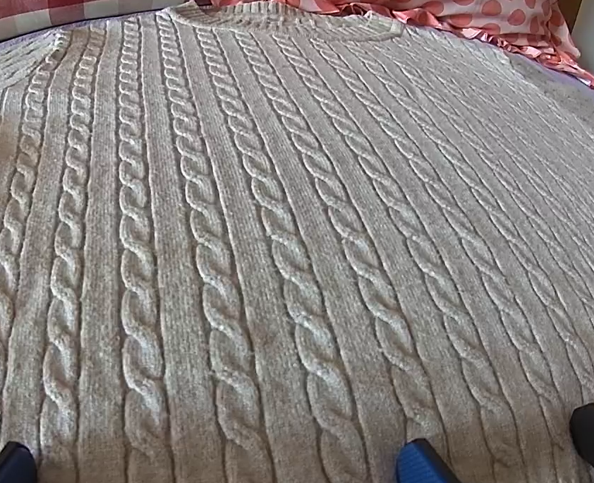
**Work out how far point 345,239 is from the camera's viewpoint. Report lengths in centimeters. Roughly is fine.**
16 centimeters

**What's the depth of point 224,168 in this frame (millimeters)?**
182 millimeters

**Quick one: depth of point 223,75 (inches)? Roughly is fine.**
10 inches

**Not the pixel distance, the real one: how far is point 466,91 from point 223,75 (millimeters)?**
178 millimeters

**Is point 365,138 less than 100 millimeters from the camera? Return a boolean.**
false

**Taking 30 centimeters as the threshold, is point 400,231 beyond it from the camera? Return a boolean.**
false

